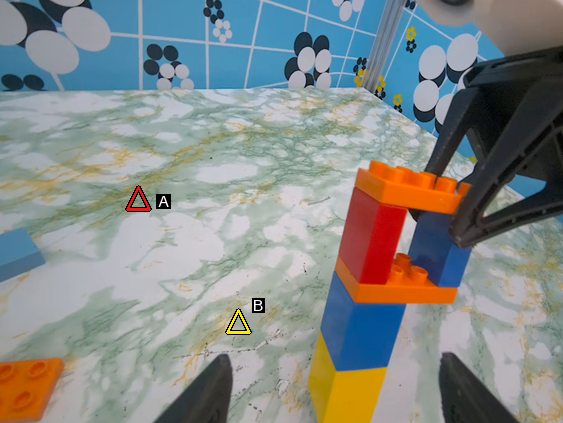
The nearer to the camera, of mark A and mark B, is mark B.
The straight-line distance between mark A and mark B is 183 millimetres.
